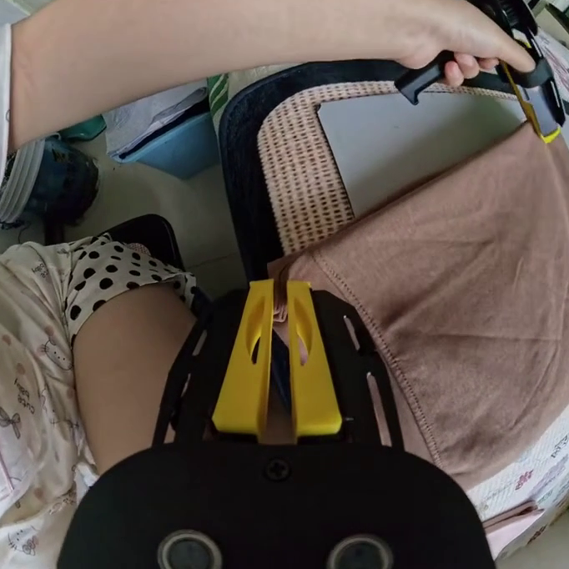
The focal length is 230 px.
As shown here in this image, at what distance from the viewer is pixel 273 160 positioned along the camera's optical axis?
23.4 cm

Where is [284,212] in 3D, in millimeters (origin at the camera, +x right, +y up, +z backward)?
(0, 73, -233)

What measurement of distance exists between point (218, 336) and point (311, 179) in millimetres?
196

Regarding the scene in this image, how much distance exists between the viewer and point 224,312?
96mm

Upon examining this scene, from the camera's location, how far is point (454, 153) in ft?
0.660

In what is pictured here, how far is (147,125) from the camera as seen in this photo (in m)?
0.404

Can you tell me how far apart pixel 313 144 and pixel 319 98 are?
6.1cm

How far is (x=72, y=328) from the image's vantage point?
8.19 inches

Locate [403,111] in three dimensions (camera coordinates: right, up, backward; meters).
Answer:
(0.135, 0.196, -0.205)

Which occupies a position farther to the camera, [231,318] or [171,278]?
[171,278]

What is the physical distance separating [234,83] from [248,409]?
0.370 meters

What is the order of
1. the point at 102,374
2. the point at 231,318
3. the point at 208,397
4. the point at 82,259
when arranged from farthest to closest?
the point at 82,259, the point at 102,374, the point at 231,318, the point at 208,397

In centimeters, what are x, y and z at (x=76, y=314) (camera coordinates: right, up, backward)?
(-24.6, -3.4, -21.2)

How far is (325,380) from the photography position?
0.233ft

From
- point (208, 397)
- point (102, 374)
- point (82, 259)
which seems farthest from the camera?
point (82, 259)

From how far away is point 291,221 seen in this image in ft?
0.763

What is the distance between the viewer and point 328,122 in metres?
0.213

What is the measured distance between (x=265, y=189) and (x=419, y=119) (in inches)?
7.77

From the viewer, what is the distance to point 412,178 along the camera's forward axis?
207mm

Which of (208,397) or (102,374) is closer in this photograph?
(208,397)

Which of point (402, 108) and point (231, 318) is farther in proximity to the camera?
point (402, 108)

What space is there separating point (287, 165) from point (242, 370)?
0.220m

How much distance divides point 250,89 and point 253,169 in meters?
0.094
